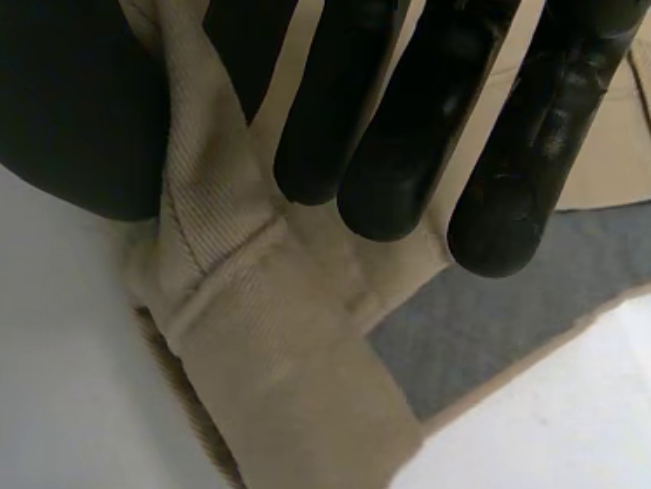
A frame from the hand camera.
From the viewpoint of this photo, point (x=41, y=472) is 0.124 m away.
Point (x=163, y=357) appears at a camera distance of 0.137 m.
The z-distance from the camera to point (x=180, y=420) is 0.139 m.
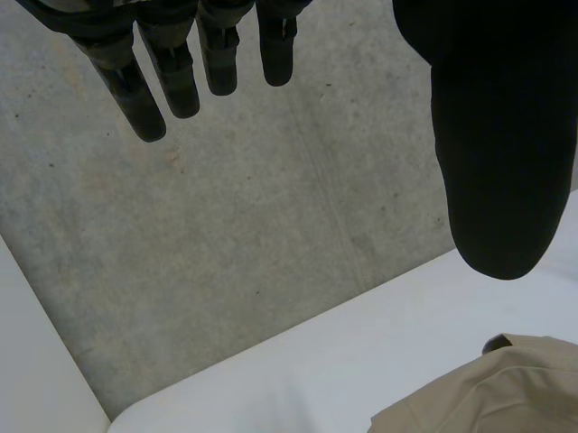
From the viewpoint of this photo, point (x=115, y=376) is 0.680 m away.
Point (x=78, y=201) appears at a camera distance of 0.625 m.
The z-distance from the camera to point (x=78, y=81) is 0.602 m.
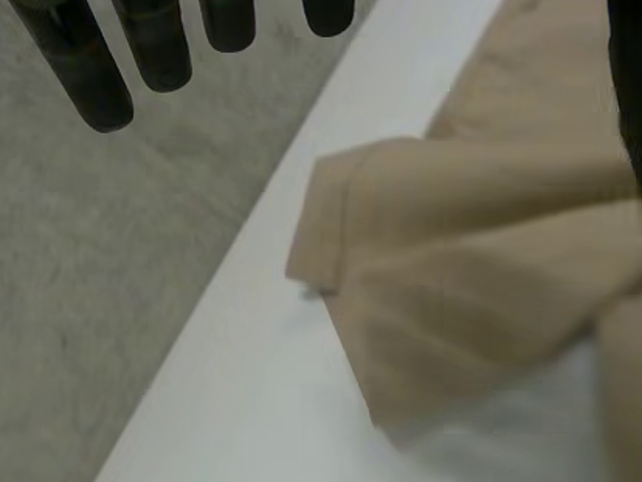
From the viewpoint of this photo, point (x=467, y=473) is 0.289 m away.
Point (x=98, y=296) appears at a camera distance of 0.631 m.
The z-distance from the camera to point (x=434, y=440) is 0.315 m.
